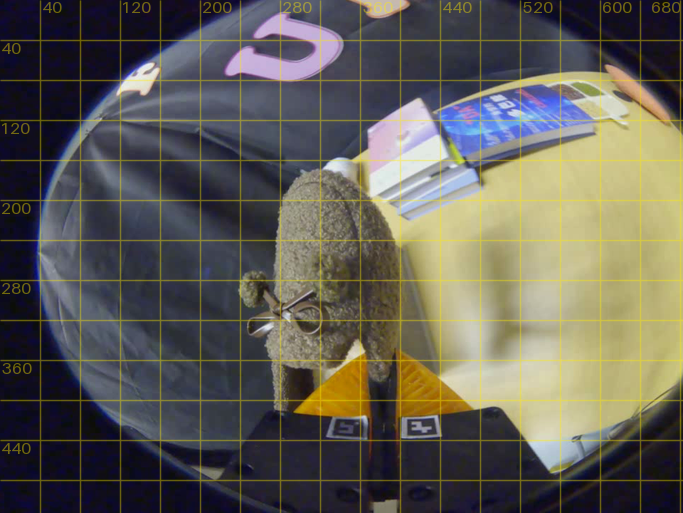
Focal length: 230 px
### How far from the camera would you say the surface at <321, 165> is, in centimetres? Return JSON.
{"answer_cm": 91.9}

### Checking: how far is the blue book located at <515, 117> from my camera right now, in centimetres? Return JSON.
{"answer_cm": 23.3}

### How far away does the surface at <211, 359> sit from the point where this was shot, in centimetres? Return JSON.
{"answer_cm": 58.9}

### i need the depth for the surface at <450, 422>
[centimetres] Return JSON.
{"answer_cm": 5.3}

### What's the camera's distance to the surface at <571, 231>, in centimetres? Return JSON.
{"answer_cm": 19.9}

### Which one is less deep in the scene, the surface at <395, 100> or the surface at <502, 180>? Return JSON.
{"answer": "surface at <502, 180>"}

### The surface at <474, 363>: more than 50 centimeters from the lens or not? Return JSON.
{"answer": false}

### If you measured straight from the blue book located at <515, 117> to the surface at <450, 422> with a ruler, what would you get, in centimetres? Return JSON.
{"answer_cm": 44.5}

